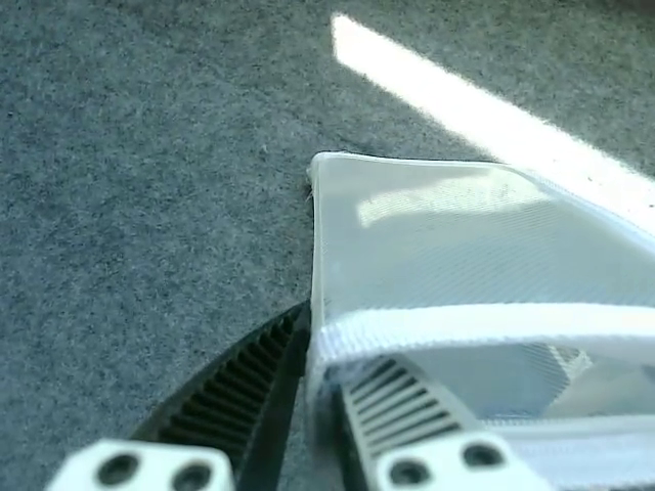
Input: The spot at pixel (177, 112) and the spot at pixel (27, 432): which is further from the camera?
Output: spot at pixel (177, 112)
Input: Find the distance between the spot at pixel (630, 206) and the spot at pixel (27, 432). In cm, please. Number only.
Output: 37.7
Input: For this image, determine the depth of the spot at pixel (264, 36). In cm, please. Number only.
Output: 31.8
